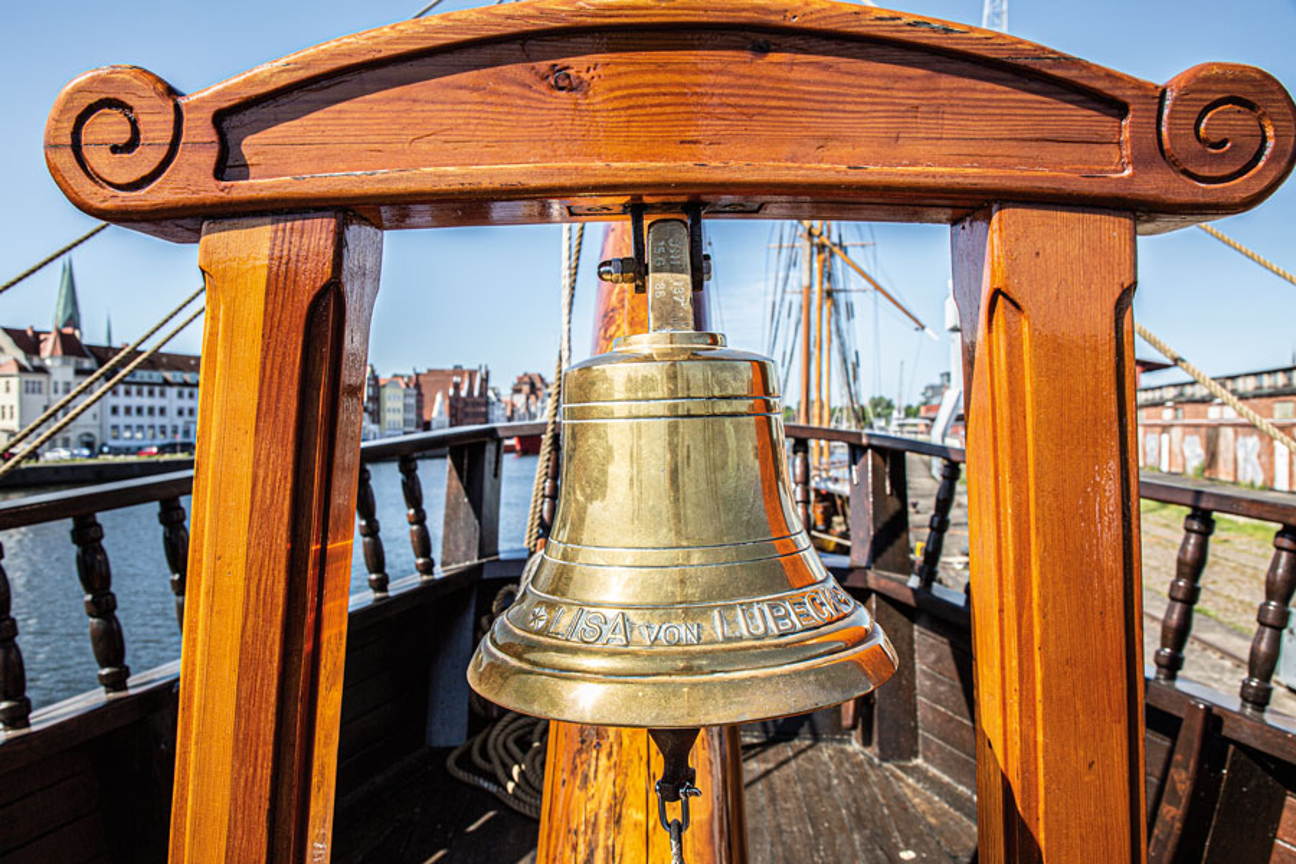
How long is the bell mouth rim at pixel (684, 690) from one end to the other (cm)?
36.2 centimetres

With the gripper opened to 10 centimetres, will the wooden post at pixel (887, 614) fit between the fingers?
no

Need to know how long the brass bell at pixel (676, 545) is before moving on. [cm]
52.3 centimetres

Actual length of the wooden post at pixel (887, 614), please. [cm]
96.4 centimetres

